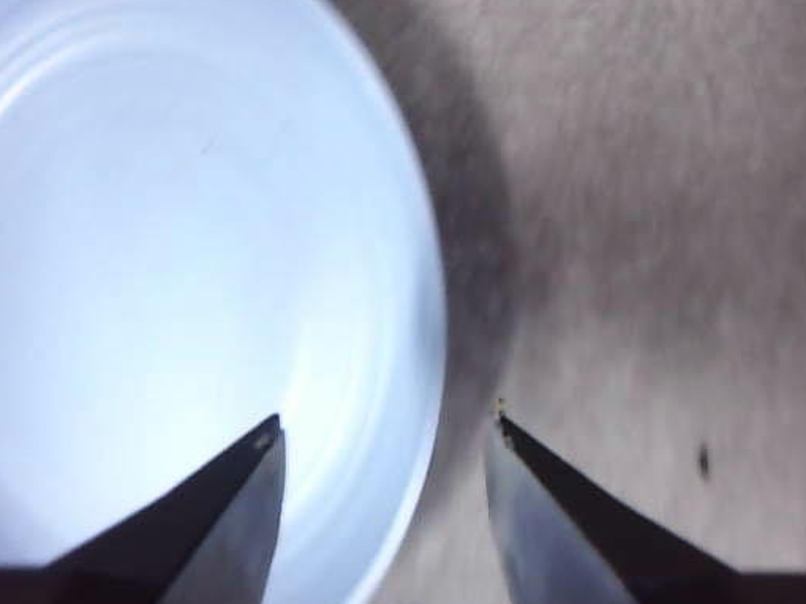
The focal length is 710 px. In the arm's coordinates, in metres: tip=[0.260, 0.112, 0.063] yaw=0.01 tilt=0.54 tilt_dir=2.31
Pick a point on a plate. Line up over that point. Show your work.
Plate: pixel (155, 237)
Going straight down, the gripper lands at: (469, 423)
Error right in the image ≈ -0.088 m
Error up in the image ≈ 0.046 m
Image right, in the arm's axes = (cos(yaw), sin(yaw)) = (cos(0.01), sin(0.01)) = (1.000, 0.010)
Image up, in the arm's axes = (-sin(yaw), cos(yaw)) = (-0.010, 1.000)
Move = error right * image right + error up * image up = -0.088 * (1.000, 0.010) + 0.046 * (-0.010, 1.000) = (-0.088, 0.045) m
Goal = tip + move = (0.260, 0.112) + (-0.088, 0.045) = (0.172, 0.157) m
Distance to move = sqrt((-0.088)^2 + 0.045^2) = 0.099 m
Lined up to begin with (within 0.02 m)? 0.099 >= 0.02, so no
